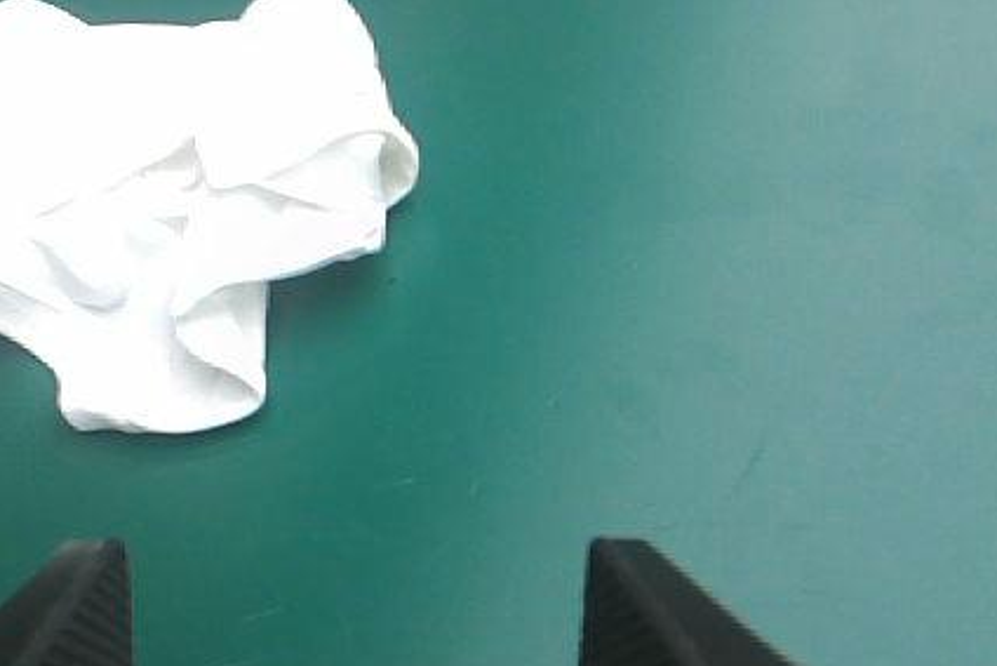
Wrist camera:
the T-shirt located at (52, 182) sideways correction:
left by 0.123 meters
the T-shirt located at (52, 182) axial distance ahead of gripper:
0.384 meters
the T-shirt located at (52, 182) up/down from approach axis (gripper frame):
down by 0.049 meters
